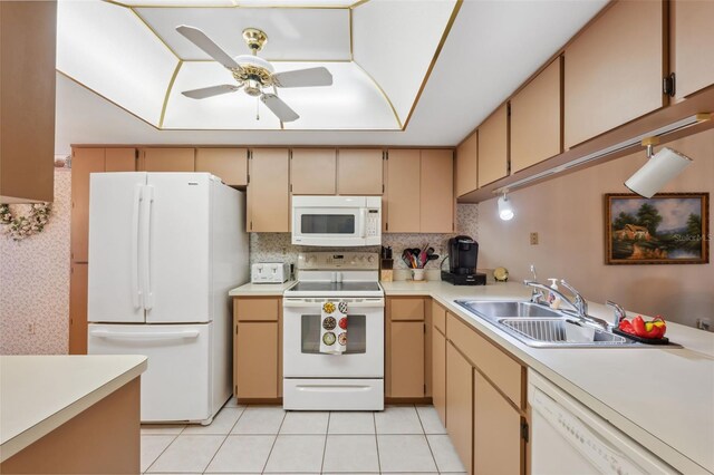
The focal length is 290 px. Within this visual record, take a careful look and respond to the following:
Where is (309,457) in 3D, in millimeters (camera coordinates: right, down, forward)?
(-290, 1346, 1766)

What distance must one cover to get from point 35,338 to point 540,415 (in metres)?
4.51

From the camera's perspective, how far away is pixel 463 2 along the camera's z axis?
1060mm

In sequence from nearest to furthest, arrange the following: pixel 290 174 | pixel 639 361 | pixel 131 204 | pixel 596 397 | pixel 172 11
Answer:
pixel 596 397 → pixel 639 361 → pixel 172 11 → pixel 131 204 → pixel 290 174

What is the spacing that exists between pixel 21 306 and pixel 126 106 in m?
2.66

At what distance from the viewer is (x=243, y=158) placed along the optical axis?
267 centimetres

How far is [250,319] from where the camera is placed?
2.30 m

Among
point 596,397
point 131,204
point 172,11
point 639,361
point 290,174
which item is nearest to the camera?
point 596,397

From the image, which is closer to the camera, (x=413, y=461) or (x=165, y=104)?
(x=413, y=461)

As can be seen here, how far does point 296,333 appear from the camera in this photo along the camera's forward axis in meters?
2.22

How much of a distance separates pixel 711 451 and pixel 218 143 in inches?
121

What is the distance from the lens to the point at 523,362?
1.02 metres

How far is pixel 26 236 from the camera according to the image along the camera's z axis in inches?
118

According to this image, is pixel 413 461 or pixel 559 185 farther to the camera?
pixel 559 185

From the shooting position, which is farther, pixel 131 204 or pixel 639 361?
pixel 131 204

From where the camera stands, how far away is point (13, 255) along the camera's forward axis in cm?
300

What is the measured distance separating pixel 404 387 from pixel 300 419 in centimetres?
82

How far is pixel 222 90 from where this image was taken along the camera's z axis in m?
1.62

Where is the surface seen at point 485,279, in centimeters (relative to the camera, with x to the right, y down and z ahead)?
(110, 36, 247)

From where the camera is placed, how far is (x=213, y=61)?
2.11 meters

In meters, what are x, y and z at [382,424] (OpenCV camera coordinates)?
(0.18, 1.35, 2.09)

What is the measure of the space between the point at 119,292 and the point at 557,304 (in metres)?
2.82

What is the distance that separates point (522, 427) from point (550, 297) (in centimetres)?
82
